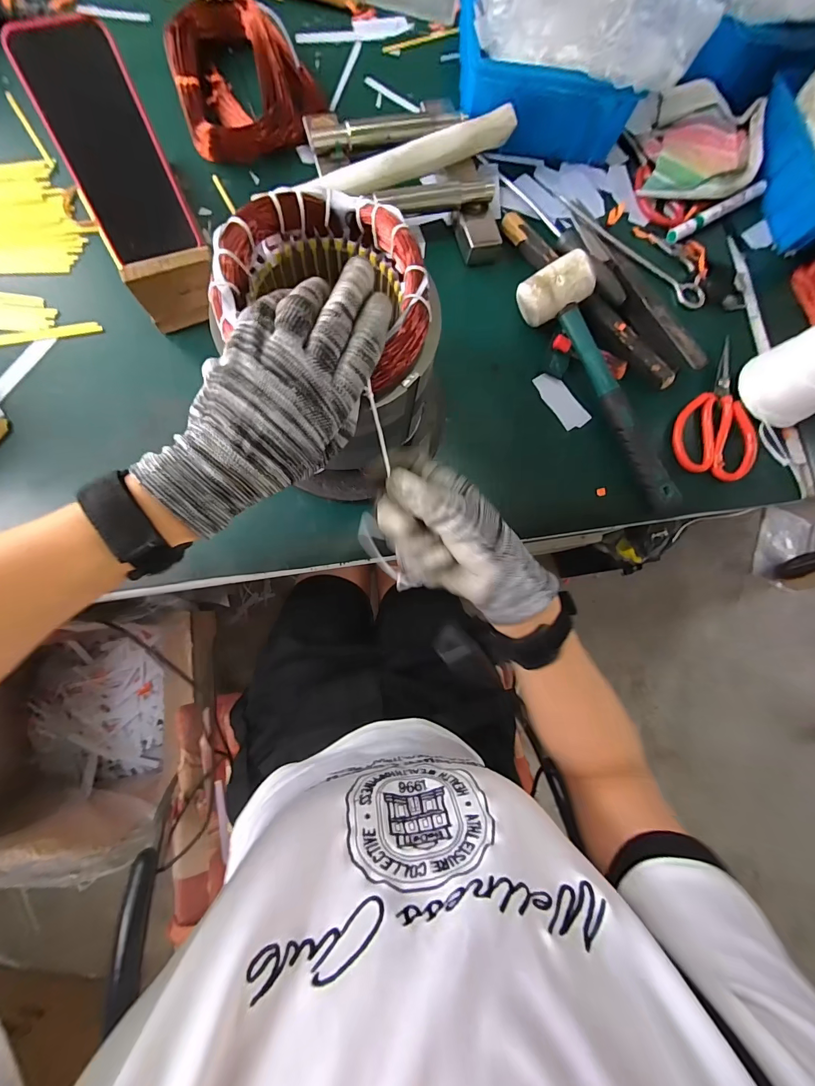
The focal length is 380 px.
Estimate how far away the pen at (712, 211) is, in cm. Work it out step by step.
Opposite edges: (666, 240), (766, 184)
Physical size parallel to the image plane ≈ 14.1 cm
Size in the image = √((766 - 666)² + (240 - 184)²) = 115 px
Depth = focal length · physical size / size in the image = 380 · 14.1 / 115 = 46.6 cm
